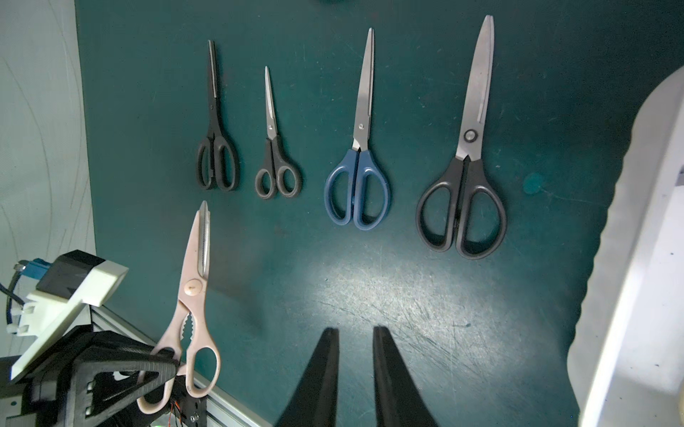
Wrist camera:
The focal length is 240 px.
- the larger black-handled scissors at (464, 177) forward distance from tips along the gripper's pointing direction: 5 inches
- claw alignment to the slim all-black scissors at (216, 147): left 7 inches, up 1 inch
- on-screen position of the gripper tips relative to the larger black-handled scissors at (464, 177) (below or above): below
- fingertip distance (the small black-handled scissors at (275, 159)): 9 inches
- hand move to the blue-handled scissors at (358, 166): right 0 inches, up 1 inch, forward 6 inches
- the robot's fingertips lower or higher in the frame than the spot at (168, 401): higher
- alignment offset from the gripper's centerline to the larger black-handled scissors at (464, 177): right 4 inches, up 1 inch
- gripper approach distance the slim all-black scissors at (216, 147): 10 inches
